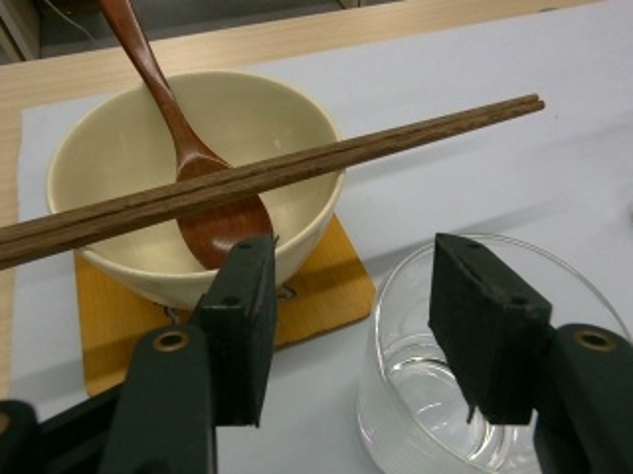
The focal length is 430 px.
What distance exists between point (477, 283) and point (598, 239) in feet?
0.69

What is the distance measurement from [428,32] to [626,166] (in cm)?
19.5

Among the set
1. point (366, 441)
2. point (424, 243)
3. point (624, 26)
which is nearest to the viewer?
point (366, 441)

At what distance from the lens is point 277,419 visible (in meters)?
0.18

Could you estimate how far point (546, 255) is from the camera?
22.1 centimetres

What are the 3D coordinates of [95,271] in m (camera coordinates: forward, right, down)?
(0.222, -0.114, 0.018)

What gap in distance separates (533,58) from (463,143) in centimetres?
13.4

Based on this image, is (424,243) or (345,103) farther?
(345,103)

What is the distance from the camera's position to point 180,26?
1643mm

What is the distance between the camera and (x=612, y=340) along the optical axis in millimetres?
66

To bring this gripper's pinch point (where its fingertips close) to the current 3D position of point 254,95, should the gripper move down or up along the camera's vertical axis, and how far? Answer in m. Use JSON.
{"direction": "up", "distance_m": 0.079}

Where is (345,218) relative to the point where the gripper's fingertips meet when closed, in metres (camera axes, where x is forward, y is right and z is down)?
(0.137, 0.006, -0.019)

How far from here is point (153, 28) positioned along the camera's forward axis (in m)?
1.63

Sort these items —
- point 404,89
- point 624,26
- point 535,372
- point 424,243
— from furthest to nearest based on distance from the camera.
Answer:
point 624,26 → point 404,89 → point 424,243 → point 535,372

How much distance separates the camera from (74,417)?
2.47 inches

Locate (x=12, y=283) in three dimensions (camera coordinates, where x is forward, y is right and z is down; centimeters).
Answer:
(24.1, -17.1, 2.6)

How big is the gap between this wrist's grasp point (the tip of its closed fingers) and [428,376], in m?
0.11

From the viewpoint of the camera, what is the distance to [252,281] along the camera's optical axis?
0.266 ft

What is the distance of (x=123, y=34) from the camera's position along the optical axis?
7.96 inches

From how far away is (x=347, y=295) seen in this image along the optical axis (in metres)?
0.22

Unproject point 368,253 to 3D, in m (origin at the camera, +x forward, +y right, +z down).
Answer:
(0.235, 0.029, 0.009)

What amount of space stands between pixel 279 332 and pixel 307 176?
0.258 ft

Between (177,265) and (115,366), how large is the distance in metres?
0.05

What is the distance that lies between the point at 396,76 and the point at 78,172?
0.24 m

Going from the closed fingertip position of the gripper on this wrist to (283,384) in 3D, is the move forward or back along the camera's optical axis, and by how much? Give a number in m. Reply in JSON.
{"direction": "forward", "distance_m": 0.080}

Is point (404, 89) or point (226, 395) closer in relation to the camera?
point (226, 395)

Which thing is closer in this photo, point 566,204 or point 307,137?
point 307,137
